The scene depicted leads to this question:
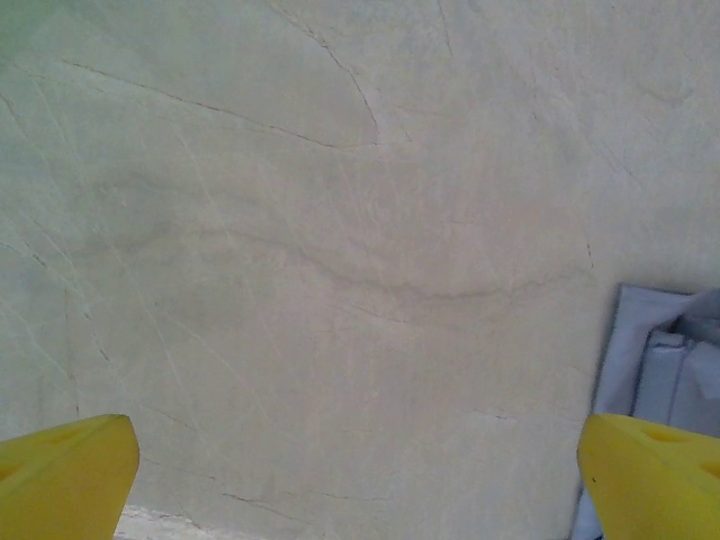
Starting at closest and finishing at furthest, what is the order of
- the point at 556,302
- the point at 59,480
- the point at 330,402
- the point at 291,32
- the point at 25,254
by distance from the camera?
the point at 59,480, the point at 25,254, the point at 291,32, the point at 330,402, the point at 556,302

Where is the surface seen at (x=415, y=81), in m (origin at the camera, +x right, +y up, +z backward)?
(0.028, 0.087, -0.201)

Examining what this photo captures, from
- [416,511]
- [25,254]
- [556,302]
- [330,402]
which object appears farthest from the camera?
[556,302]

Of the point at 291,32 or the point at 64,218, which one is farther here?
the point at 291,32

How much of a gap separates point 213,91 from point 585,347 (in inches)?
10.24

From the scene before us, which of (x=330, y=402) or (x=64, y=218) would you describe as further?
(x=330, y=402)

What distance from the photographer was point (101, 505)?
8.2 cm

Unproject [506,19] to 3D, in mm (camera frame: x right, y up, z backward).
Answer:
(77, 126, -219)

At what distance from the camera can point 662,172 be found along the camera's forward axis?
0.293m

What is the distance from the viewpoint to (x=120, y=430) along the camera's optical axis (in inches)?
3.47

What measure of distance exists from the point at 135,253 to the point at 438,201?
13.5 cm

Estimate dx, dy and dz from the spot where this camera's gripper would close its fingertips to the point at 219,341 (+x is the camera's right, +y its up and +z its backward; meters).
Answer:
(-0.054, 0.007, -0.084)

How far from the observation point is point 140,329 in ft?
0.535

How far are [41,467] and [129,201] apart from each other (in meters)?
0.108

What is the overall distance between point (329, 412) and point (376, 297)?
0.057 metres

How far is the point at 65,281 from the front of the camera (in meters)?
0.150

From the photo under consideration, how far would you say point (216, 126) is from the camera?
0.542 feet

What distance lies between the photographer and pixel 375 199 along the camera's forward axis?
0.199m

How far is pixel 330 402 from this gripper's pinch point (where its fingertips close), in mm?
114

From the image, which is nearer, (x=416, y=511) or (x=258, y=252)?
(x=258, y=252)

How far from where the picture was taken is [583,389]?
28.7 cm

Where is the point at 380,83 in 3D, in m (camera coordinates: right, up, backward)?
(0.012, 0.082, -0.193)

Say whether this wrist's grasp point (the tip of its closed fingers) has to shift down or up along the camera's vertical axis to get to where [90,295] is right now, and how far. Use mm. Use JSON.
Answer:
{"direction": "up", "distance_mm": 27}

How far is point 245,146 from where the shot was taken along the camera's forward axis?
171mm

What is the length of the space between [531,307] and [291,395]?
14.7cm

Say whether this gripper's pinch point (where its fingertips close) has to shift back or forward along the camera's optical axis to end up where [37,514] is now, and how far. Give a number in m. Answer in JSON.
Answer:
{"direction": "back", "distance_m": 0.027}

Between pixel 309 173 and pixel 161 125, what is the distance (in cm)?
5.9
